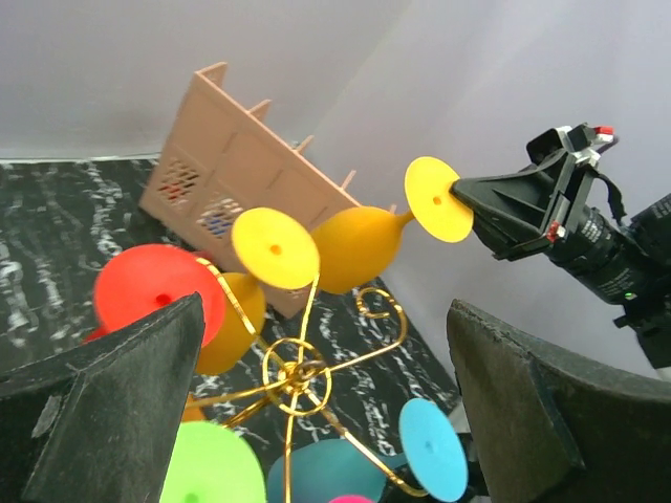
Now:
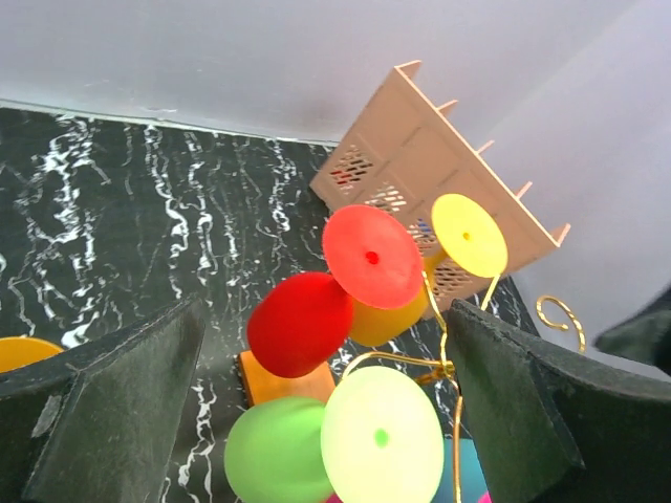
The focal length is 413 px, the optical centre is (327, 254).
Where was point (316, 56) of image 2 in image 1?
[113, 65]
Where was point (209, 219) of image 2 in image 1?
[15, 268]
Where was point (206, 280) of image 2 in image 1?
[23, 340]
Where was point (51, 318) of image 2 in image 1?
out of view
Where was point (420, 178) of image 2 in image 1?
[249, 183]
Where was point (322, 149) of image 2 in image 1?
[148, 163]
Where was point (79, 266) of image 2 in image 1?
out of view
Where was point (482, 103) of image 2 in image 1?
[308, 94]
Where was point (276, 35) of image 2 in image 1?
[54, 45]
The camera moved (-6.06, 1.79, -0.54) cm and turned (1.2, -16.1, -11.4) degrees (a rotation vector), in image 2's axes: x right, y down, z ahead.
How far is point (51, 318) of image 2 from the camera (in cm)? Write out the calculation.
Same point in image 1: out of view, so can't triangulate
Depth by eye ≈ 46.2 cm
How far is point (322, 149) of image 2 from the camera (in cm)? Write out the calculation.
Same point in image 1: (148, 163)
Lens distortion: small
Without the rotation = (148, 163) rotated by (-1.2, 16.1, 11.4) degrees = (292, 158)
Shift in x = 292 - 322 = -30 px
Pixels from centre = 292 - 327 = -35 px
Depth = (focal length · move right - pixels from centre · move ahead) / shift = (413 · (-6.06) - (-35) · (-0.54)) / (-30) = (-2502.78 - 18.9) / (-30) = -2521.68 / (-30) = 84.1 cm
